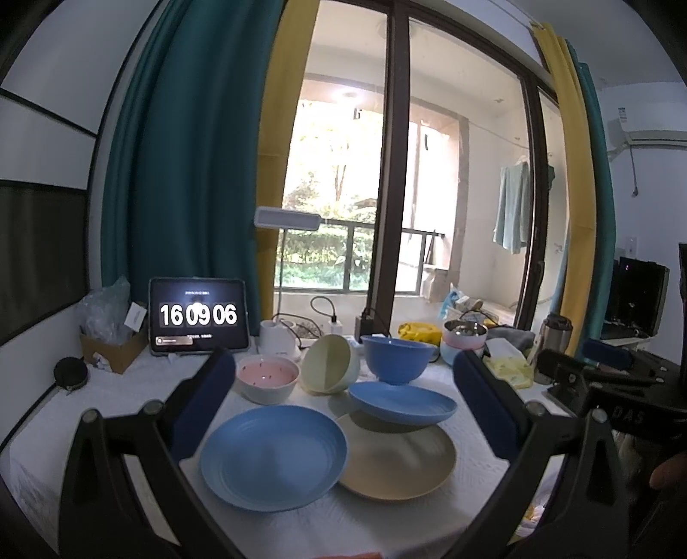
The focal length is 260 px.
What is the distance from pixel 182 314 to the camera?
52.9 centimetres

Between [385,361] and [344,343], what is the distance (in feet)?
0.29

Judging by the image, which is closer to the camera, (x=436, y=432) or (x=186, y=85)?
(x=436, y=432)

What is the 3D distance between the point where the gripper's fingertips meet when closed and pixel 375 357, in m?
0.40

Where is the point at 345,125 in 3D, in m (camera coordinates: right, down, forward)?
(0.021, -0.820, 1.258)

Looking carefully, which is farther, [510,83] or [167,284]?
[510,83]

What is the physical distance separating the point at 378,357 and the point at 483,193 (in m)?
2.32

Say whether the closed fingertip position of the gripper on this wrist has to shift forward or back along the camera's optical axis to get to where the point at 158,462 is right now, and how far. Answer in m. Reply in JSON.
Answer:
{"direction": "back", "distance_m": 0.088}

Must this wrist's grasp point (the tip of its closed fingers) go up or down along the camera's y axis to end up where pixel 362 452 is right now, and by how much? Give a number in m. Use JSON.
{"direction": "down", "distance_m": 0.222}

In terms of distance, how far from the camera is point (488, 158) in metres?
2.09

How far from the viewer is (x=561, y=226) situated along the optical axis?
1598 millimetres

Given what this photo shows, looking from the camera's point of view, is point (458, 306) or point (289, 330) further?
point (458, 306)

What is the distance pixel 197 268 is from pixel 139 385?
336 mm

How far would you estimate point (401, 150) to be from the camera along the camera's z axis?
2.522 feet

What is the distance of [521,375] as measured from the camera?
1.577 feet

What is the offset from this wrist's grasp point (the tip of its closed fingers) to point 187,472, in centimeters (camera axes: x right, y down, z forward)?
(-19.6, 21.4, 9.3)

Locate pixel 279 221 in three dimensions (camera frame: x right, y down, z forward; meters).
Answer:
(-0.137, -0.125, 0.568)

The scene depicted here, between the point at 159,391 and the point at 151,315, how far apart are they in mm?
193

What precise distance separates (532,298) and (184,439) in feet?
4.68

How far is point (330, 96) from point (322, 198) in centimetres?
60.1

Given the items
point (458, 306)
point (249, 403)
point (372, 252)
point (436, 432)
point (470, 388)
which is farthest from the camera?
point (372, 252)

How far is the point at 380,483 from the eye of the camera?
0.26 m

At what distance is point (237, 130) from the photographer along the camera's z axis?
1.694 feet

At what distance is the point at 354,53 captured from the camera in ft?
3.67

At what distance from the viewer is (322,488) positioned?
0.22 metres

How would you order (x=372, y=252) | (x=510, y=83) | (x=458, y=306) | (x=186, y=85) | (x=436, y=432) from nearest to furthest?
(x=436, y=432), (x=186, y=85), (x=458, y=306), (x=372, y=252), (x=510, y=83)

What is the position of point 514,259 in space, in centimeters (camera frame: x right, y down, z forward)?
(180.7, -18.5, 232.2)
